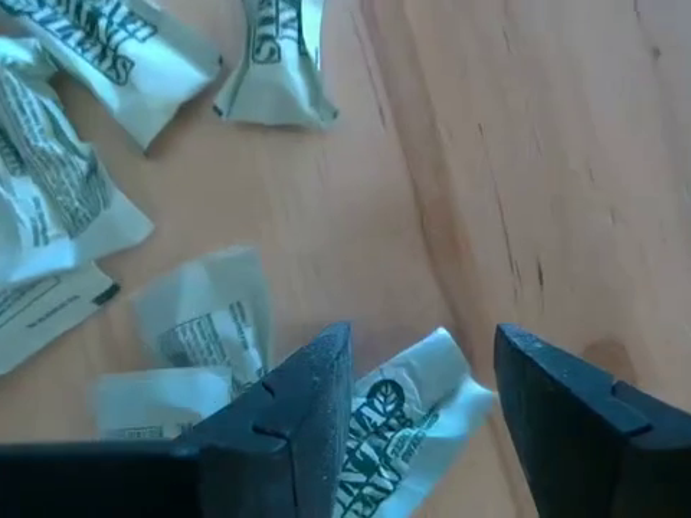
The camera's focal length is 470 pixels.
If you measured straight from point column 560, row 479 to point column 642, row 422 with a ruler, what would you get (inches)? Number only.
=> 0.8
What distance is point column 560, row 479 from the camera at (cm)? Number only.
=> 7.3
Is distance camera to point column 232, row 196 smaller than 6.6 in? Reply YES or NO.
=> YES.
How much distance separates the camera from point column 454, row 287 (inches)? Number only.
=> 4.3
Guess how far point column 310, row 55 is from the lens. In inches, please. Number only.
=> 4.2
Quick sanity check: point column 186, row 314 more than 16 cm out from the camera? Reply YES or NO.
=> NO.
